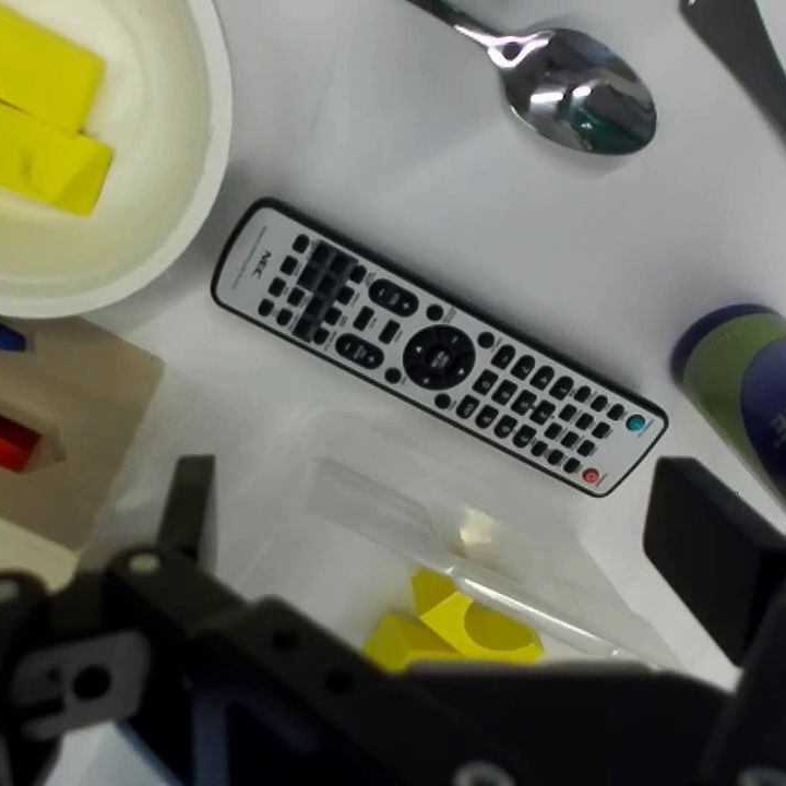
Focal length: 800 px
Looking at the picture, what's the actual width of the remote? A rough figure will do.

5 cm.

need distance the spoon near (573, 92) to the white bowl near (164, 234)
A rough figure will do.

16 cm.

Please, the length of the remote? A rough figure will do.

21 cm.

